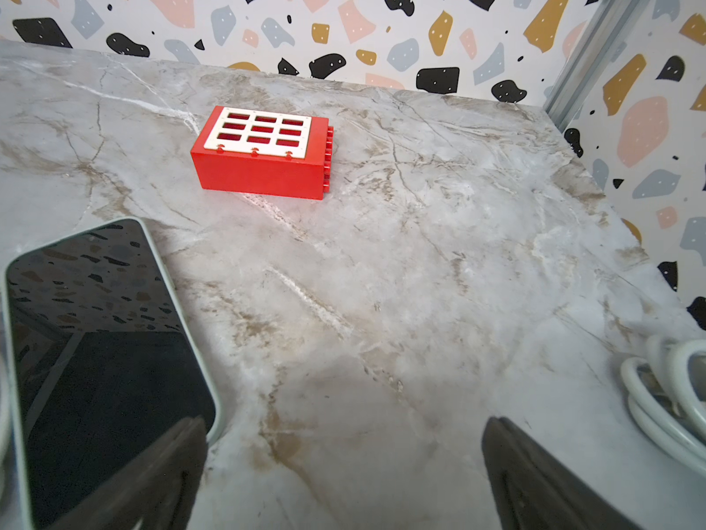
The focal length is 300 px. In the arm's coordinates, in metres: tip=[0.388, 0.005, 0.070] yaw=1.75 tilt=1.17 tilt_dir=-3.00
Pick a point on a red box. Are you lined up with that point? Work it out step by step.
Red box: pixel (286, 175)
Spot straight below the gripper: (337, 463)
Gap right in the image ≈ -0.045 m
Gap up in the image ≈ 0.171 m
Image right, in the arm's axes = (cos(yaw), sin(yaw)) = (cos(1.75), sin(1.75)) = (-0.178, 0.984)
Image up, in the arm's axes = (-sin(yaw), cos(yaw)) = (-0.984, -0.178)
Move = gap right * image right + gap up * image up = -0.045 * (-0.178, 0.984) + 0.171 * (-0.984, -0.178) = (-0.160, -0.075) m
Target = tip + move = (0.388, 0.005) + (-0.160, -0.075) = (0.228, -0.070) m
Length of the move = sqrt((-0.160)^2 + (-0.075)^2) = 0.177 m
Lined up (within 0.02 m)? 0.177 >= 0.02, so no
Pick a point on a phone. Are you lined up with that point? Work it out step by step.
Phone: pixel (110, 374)
Spot straight below the gripper: (337, 463)
Gap right in the image ≈ -0.110 m
Gap up in the image ≈ 0.030 m
Image right, in the arm's axes = (cos(yaw), sin(yaw)) = (cos(1.75), sin(1.75)) = (-0.178, 0.984)
Image up, in the arm's axes = (-sin(yaw), cos(yaw)) = (-0.984, -0.178)
Move = gap right * image right + gap up * image up = -0.110 * (-0.178, 0.984) + 0.030 * (-0.984, -0.178) = (-0.010, -0.114) m
Target = tip + move = (0.388, 0.005) + (-0.010, -0.114) = (0.378, -0.109) m
Length of the move = sqrt((-0.010)^2 + (-0.114)^2) = 0.114 m
Lined up (within 0.02 m)? 0.114 >= 0.02, so no
